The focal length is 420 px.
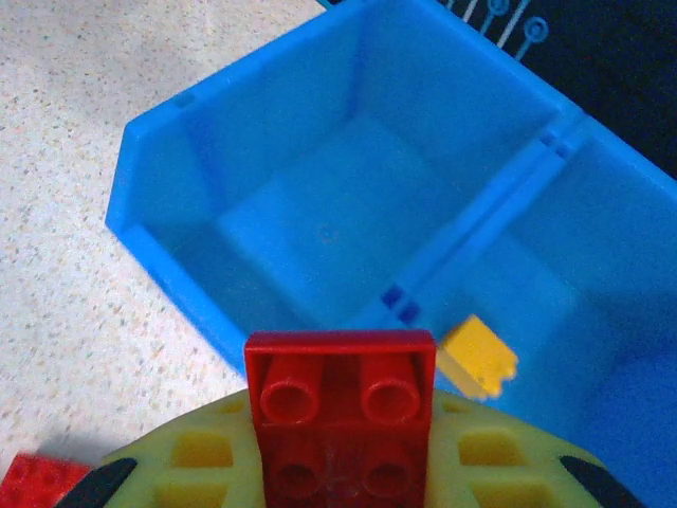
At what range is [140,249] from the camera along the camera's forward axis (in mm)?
231

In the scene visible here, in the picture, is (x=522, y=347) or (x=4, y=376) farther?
(x=522, y=347)

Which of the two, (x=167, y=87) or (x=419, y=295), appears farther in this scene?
(x=167, y=87)

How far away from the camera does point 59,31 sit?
355 millimetres

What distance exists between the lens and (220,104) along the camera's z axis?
219 mm

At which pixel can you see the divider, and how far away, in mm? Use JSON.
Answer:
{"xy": [465, 265], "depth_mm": 192}

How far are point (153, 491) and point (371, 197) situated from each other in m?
0.288

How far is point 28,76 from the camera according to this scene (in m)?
0.332

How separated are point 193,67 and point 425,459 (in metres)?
0.384

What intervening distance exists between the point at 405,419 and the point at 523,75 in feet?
0.806

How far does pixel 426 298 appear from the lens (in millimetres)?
182

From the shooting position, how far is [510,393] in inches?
11.04

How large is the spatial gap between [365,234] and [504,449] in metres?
0.253

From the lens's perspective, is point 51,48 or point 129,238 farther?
point 51,48

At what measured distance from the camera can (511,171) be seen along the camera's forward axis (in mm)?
218

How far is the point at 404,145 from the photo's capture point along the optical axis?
349mm

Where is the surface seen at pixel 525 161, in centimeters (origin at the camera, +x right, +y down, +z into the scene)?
(10.0, -5.2, 22.2)

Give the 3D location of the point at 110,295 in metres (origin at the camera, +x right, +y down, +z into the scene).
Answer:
(-0.153, 0.025, 0.274)
